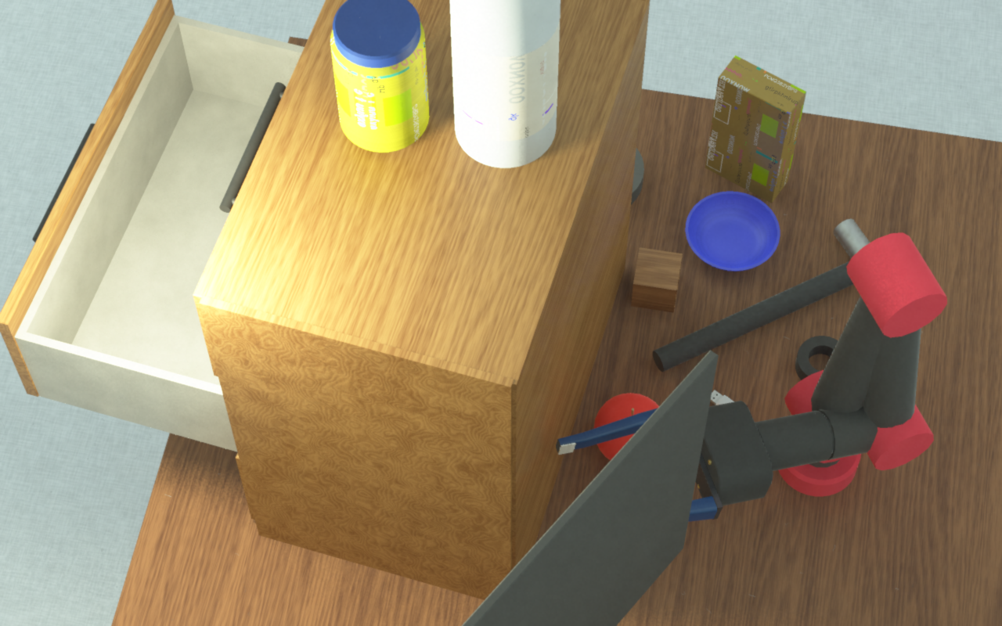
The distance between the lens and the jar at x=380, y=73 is 5.4 feet.
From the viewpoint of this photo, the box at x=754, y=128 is 7.2 feet away.
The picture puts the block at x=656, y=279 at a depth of 7.2 feet.
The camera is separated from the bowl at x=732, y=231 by 7.4 feet.
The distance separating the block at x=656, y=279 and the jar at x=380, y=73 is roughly 2.0 feet.
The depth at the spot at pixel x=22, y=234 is 10.0 feet.
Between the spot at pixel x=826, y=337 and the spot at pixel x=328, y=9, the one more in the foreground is the spot at pixel x=328, y=9.
